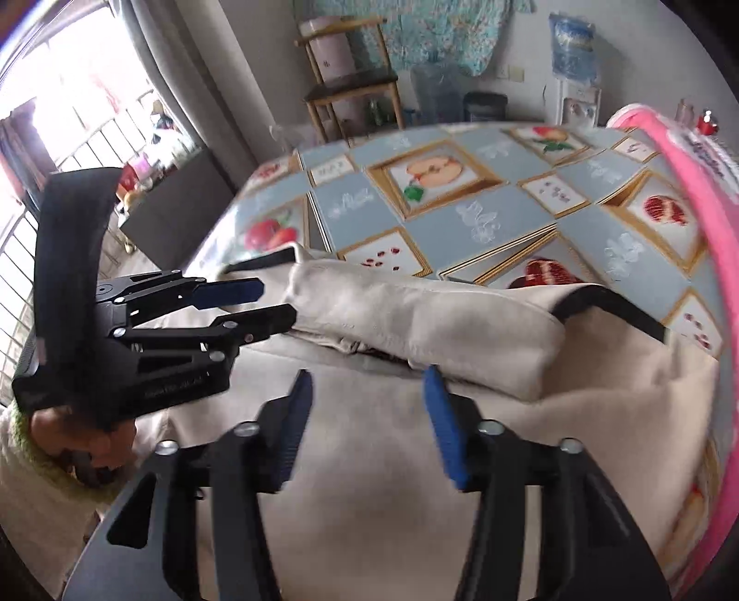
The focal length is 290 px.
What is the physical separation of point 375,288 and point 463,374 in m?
0.080

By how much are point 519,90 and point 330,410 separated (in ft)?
6.140

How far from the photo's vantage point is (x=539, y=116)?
3.930 ft

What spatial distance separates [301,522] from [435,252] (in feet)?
0.760

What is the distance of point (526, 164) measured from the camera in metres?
0.279

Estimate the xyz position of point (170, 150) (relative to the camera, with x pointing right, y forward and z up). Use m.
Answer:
(-0.949, 0.985, 0.757)

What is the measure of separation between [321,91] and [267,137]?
0.533m

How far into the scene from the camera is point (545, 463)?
61 mm

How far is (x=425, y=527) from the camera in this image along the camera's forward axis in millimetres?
118

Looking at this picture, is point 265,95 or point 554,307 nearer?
point 554,307

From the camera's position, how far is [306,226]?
311 millimetres

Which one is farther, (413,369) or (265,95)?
(265,95)

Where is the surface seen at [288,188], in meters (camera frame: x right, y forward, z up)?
(-0.111, 0.376, 0.169)

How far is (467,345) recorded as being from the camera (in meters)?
0.152

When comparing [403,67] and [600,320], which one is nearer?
[600,320]

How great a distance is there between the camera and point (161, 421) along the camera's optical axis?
186 mm

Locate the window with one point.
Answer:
(56, 93)

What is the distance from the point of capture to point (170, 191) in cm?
103.4
